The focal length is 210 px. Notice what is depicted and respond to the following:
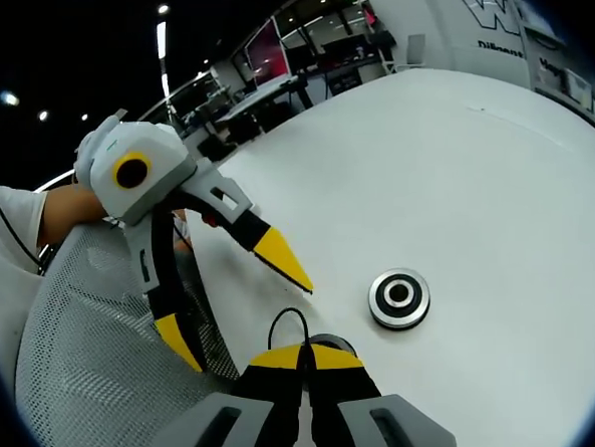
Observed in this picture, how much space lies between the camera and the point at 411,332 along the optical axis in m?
0.114

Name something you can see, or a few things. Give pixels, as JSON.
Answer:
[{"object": "loose black ring", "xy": [281, 326]}]

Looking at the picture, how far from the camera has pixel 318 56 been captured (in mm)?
1872

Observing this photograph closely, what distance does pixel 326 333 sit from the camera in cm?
12.8

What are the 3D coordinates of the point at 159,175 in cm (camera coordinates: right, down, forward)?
(-9.3, -3.4, 11.8)

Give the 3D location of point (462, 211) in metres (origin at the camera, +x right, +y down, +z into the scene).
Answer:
(0.152, -0.014, 0.154)

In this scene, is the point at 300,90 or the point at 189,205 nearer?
the point at 189,205

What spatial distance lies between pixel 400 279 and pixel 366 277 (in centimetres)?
3.7

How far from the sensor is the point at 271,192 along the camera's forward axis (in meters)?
0.308

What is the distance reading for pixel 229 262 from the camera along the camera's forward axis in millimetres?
242

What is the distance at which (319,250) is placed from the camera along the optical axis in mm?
198

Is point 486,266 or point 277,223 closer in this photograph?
point 486,266

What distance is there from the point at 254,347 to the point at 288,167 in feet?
0.891

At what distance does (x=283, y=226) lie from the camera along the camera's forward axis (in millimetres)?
243

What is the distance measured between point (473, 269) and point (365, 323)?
95 mm

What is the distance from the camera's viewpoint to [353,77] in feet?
5.089

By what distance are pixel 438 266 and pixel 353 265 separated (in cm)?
7.1

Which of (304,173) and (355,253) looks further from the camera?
(304,173)
